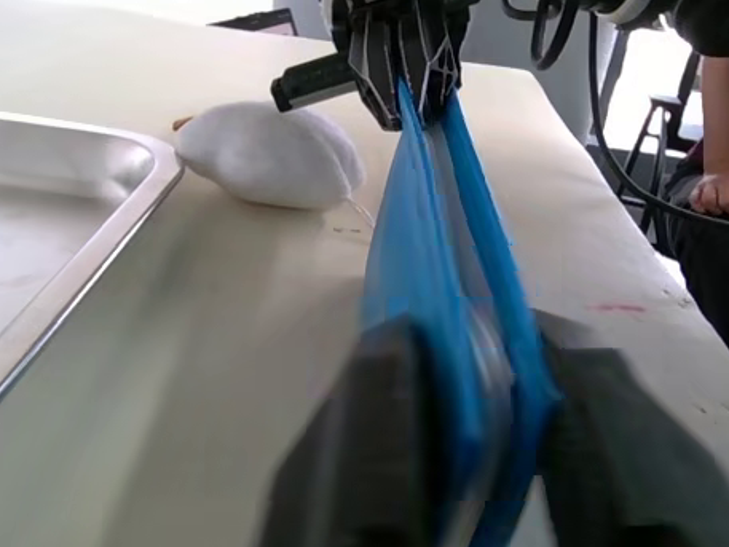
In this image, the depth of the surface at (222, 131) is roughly 0.278 meters.
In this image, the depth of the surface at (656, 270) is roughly 0.285 meters.
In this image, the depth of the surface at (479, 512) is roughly 0.079 meters.
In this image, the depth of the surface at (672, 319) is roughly 0.249 meters.
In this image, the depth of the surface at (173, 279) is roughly 0.238 meters.
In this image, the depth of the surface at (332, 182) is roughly 0.290 meters.
